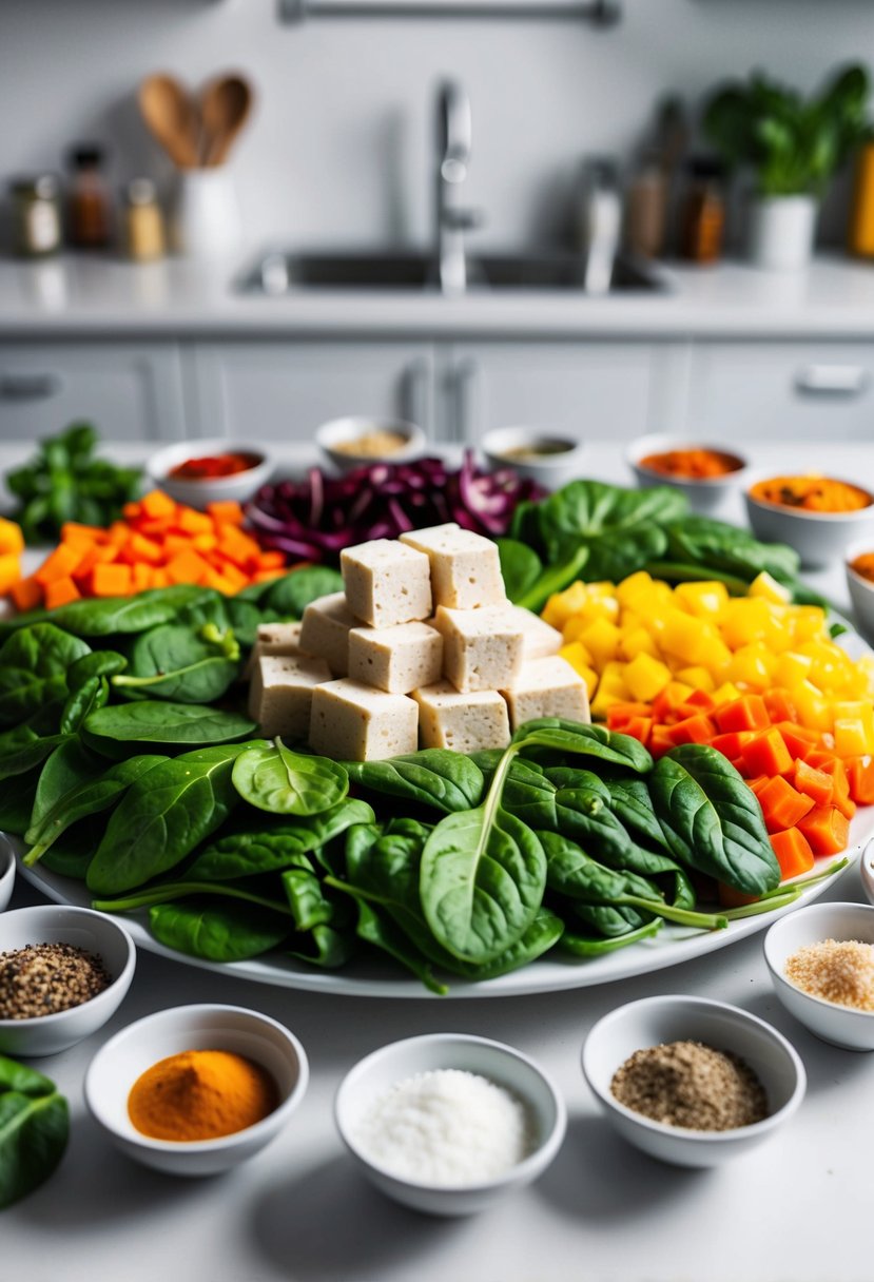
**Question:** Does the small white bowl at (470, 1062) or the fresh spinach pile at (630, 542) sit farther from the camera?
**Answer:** the fresh spinach pile

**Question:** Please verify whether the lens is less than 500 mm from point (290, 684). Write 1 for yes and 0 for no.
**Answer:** 0

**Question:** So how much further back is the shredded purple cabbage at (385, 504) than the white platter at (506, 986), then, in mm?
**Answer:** 394 mm

